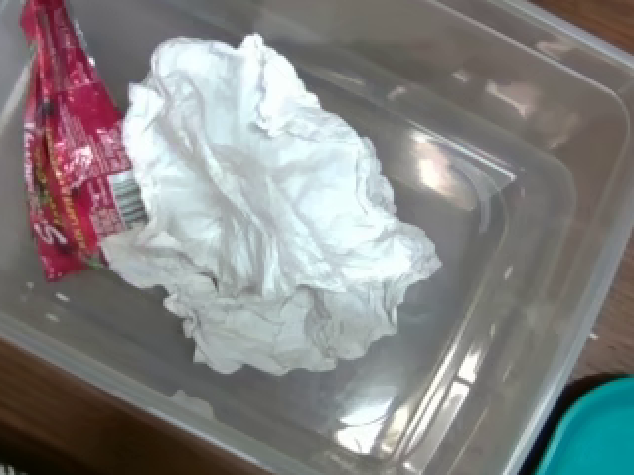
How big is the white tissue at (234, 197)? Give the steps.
True size ≈ 16.3 cm
Edges: (131, 85), (369, 345)
Apparent size = √((369 - 131)² + (345 - 85)²) = 352 px
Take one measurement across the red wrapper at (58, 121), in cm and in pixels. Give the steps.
True size ≈ 4.2 cm
Edges: (27, 129), (116, 108)
Apparent size = √((116 - 27)² + (129 - 108)²) = 91 px
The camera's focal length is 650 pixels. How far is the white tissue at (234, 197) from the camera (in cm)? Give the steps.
Depth = focal length × true size / apparent size = 650 × 16.3 / 352 = 30.1 cm
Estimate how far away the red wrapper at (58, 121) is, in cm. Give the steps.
Depth = focal length × true size / apparent size = 650 × 4.2 / 91 = 30.0 cm
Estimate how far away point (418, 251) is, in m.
0.303
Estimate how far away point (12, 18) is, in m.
0.328
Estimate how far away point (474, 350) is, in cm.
31.9
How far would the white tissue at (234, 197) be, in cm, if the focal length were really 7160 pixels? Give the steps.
Depth = focal length × true size / apparent size = 7160 × 16.3 / 352 = 331.6 cm
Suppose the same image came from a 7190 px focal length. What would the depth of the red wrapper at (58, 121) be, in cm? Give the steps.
Depth = focal length × true size / apparent size = 7190 × 4.2 / 91 = 331.8 cm
